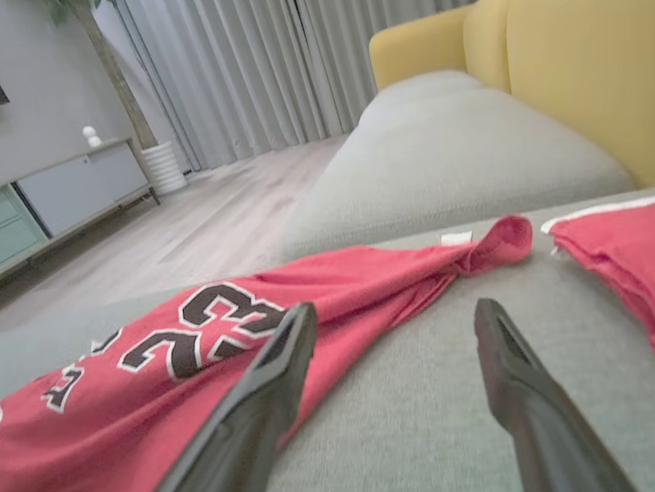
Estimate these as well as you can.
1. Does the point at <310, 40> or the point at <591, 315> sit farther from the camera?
point at <310, 40>
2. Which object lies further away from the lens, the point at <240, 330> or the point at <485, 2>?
point at <485, 2>
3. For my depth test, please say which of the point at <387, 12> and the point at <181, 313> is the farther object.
point at <387, 12>
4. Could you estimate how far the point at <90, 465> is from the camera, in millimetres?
215
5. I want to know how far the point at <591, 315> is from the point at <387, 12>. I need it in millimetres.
3609
